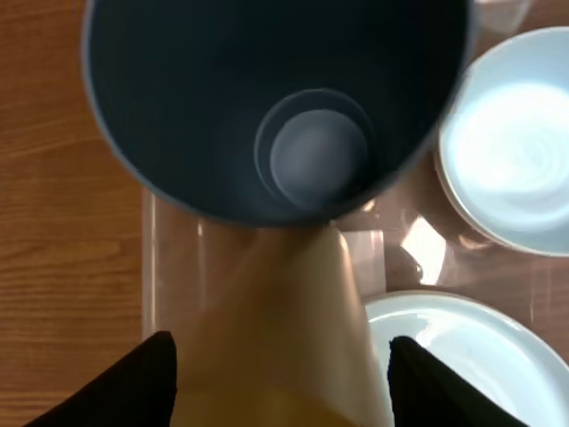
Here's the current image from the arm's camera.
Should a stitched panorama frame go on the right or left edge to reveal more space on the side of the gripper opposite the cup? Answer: left
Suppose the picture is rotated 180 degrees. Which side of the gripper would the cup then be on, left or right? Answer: left
